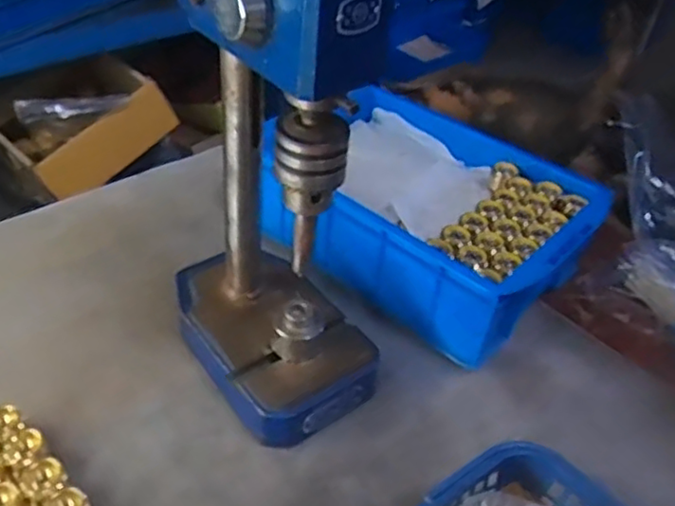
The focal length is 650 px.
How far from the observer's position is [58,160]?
1.279 meters

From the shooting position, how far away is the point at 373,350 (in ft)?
1.873

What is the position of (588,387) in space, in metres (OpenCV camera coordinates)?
(0.238, 0.127, 0.612)

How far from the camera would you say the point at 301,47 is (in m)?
0.353

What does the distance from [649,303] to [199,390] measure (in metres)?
0.465

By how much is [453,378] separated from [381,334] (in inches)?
3.14

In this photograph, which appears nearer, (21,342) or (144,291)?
(21,342)

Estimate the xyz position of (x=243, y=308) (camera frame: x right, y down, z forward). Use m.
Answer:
(-0.084, 0.050, 0.577)

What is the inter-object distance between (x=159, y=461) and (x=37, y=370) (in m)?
0.147

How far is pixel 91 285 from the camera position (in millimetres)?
647

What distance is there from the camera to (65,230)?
712 millimetres

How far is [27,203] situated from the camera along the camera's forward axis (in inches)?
57.20

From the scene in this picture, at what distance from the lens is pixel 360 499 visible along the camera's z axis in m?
0.509

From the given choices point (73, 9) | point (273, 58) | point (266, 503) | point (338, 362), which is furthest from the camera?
point (73, 9)

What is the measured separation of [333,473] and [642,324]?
371mm

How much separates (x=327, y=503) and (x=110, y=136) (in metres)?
1.011

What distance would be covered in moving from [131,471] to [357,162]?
386 millimetres

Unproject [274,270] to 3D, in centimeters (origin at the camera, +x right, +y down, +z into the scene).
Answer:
(-6.0, 1.7, 61.5)

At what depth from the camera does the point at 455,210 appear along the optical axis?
0.698 meters

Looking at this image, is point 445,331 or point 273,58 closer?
point 273,58

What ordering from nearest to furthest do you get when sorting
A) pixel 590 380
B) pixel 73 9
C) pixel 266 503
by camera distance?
pixel 266 503, pixel 590 380, pixel 73 9

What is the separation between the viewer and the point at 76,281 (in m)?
0.649

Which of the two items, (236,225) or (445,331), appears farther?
(445,331)
